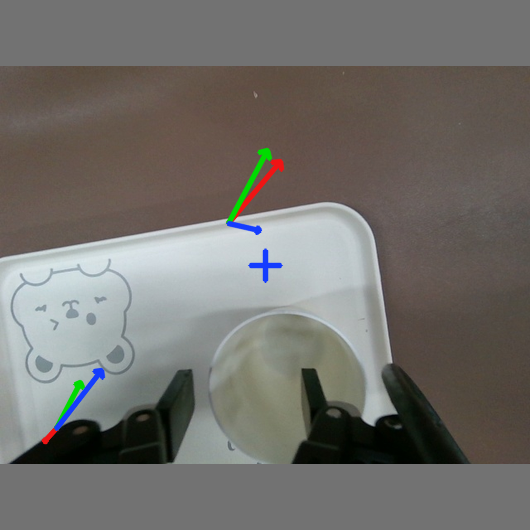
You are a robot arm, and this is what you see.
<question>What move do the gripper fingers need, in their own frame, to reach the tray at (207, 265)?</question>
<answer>left 3.3 centimetres; up 5.1 centimetres; forward 8.3 centimetres</answer>
